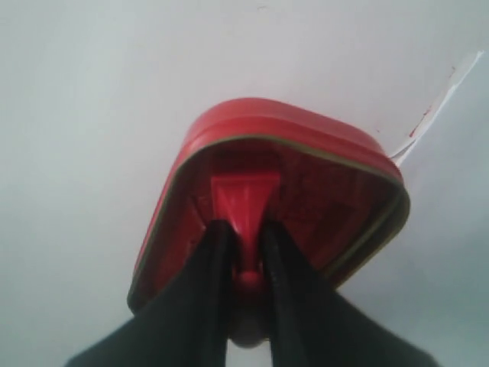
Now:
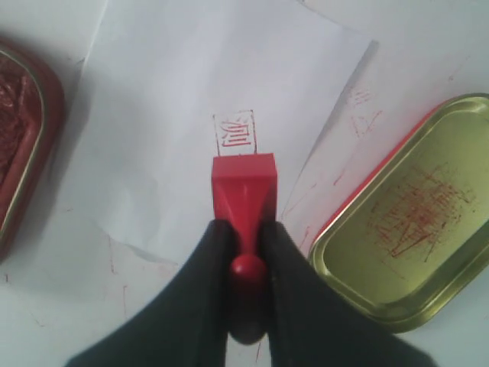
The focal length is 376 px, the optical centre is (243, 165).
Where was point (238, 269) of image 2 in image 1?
moved
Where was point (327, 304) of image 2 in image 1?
on the gripper
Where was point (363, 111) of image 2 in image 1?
out of view
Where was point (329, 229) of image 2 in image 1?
out of view
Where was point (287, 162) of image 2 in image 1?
out of view
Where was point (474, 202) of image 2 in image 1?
out of view
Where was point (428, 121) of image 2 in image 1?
out of view
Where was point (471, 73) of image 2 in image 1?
out of view
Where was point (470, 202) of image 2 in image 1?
out of view
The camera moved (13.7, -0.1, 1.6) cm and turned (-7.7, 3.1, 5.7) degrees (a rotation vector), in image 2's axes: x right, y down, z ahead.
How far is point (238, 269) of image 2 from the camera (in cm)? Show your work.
Match in image 1: it moved, so can't triangulate
Estimated depth ≈ 9.9 cm
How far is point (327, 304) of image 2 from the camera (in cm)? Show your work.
Match in image 1: it moves with the camera, so can't triangulate
Estimated depth ≈ 7.4 cm
